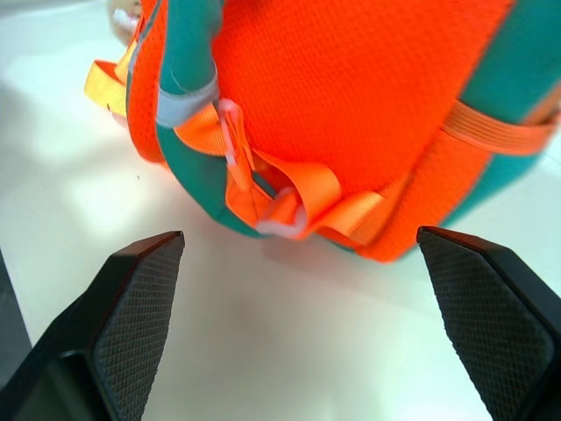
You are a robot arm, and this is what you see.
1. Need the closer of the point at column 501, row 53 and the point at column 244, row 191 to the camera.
point at column 501, row 53
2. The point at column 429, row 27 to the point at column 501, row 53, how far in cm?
2.6
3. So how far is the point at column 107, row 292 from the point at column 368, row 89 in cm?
9.1
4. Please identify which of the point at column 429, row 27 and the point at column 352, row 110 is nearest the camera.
point at column 429, row 27
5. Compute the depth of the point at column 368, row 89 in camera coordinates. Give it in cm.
10.8
